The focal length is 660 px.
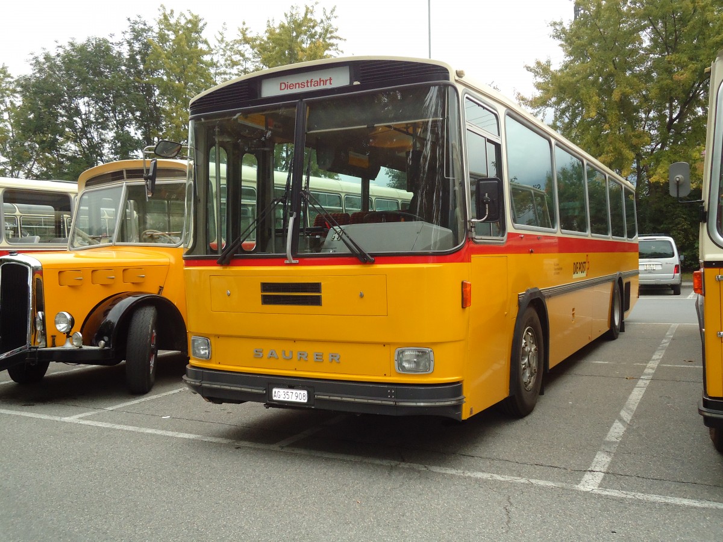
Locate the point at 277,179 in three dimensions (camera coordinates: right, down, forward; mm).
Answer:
(-652, -712, 5137)

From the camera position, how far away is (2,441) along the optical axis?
5.72 m

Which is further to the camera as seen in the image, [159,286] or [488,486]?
[159,286]

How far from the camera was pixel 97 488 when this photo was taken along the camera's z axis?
4453 millimetres

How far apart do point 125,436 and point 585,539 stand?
398cm

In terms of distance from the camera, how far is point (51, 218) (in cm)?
1212

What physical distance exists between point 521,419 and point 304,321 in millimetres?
2397

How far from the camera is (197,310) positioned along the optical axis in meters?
5.45

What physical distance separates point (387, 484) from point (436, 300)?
1.29 m

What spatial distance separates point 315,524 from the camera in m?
3.79

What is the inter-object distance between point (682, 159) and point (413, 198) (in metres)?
22.8

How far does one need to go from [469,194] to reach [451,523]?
2.23 meters

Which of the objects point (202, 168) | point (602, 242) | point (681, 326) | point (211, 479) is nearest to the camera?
point (211, 479)

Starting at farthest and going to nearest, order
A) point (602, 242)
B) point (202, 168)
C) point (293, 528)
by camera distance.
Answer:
point (602, 242) > point (202, 168) > point (293, 528)

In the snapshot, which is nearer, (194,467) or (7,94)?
(194,467)

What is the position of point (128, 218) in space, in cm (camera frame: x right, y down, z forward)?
(-304, -69, 864)

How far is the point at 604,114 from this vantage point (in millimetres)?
25359

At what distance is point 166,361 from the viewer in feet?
33.3

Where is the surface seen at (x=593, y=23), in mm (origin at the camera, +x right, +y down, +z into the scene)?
(8863, -9461, 25281)

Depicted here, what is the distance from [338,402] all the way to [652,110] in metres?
25.1

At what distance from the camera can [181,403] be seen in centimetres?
713

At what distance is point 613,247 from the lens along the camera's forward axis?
10617 mm
